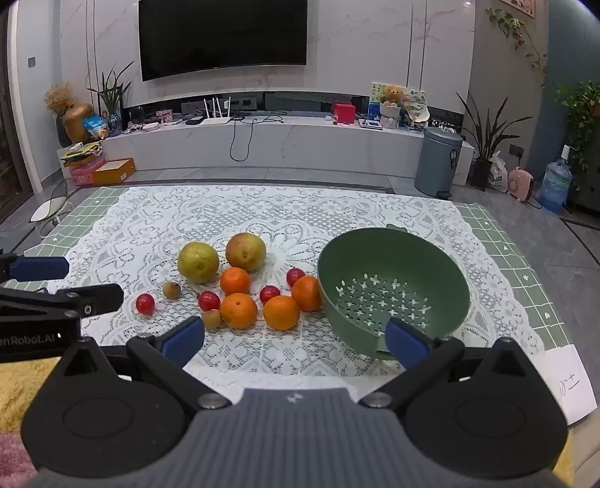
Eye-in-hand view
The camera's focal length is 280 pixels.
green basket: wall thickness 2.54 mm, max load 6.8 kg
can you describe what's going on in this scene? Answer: it's a living room with a table covered by a white lace cloth, seen from behind a pair of dark robot grippers. a bunch of fruit sits next to a green basket with holes in it. behind that there's a long white tv stand with odds and ends on it, a wall-mounted tv and some plants.
What's the additional depth of the spot at (257, 184) compared with the spot at (132, 355)? Answer in a sentence. Answer: The depth offset of the spot at (257, 184) relative to the spot at (132, 355) is 1.59 m.
How much distance separates the camera from the empty green colander bowl at (394, 291)? Answer in a sentence. Answer: The z-distance from the camera to the empty green colander bowl at (394, 291) is 0.41 m.
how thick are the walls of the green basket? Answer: 2.54 mm
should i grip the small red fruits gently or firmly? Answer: gently
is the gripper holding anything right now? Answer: nothing that i can see
